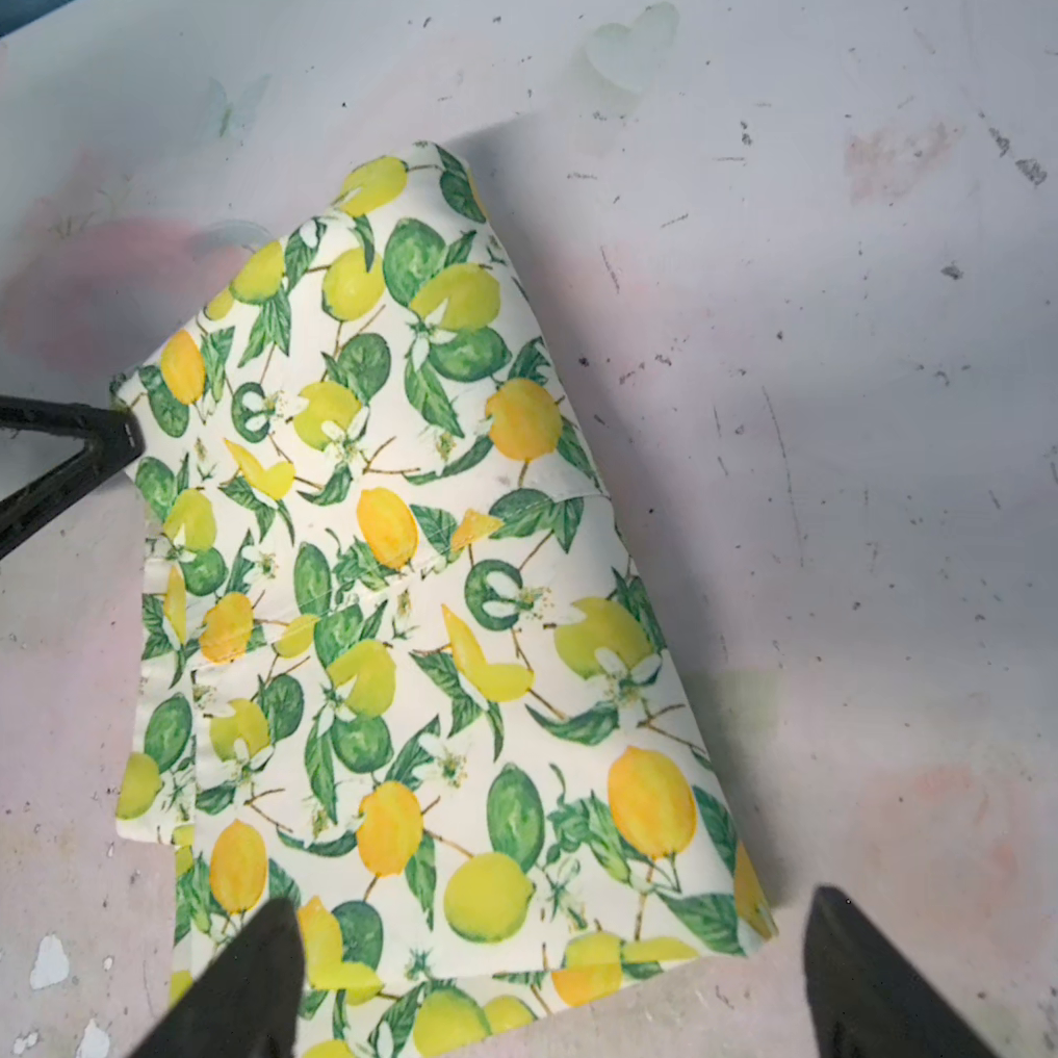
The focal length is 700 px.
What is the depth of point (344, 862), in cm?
20.0
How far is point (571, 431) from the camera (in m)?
0.20
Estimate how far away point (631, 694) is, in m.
0.17
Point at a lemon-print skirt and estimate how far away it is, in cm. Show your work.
Position in the image: (417, 751)
Opposite edges: (220, 295), (501, 1032)
Apparent size = sqrt((501 - 220)^2 + (1032 - 295)^2) = 789 px
Real size ≈ 22.4 cm
Distance from the camera = focal length * real size / apparent size = 700 * 22.4 / 789 = 19.9 cm
